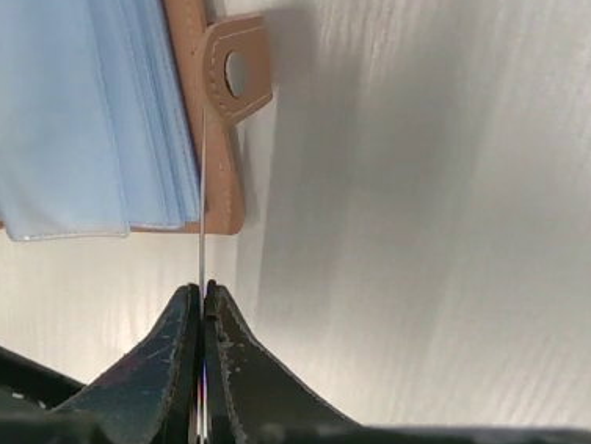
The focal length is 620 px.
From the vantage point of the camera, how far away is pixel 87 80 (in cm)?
17.5

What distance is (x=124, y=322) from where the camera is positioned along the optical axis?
0.227 m

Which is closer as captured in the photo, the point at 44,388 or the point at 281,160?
the point at 281,160

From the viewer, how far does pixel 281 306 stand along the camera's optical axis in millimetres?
199

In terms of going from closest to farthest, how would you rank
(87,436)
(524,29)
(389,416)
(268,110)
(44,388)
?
(87,436) → (524,29) → (268,110) → (389,416) → (44,388)

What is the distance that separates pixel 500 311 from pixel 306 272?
5.5cm

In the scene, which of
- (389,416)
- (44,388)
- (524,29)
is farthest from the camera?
(44,388)

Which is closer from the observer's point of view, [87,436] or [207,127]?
[87,436]

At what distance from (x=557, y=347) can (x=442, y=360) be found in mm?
31

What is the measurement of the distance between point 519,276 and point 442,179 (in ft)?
0.106

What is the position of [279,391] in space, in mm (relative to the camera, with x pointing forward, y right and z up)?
(85, -2, -23)

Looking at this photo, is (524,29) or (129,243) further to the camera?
(129,243)

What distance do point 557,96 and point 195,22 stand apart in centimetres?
9.1

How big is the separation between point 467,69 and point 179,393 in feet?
0.349

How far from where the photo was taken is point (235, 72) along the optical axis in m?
0.145

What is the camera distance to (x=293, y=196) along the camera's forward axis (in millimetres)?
180

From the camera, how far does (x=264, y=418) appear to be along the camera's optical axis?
2.93 inches

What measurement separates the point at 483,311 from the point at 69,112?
0.133 m

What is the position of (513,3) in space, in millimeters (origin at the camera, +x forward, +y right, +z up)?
(142, 48, 49)

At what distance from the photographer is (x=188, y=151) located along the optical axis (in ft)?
0.579

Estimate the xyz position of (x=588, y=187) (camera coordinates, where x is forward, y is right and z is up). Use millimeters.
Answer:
(154, 69, 8)

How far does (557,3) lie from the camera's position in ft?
0.458

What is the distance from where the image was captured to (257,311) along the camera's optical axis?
0.202m
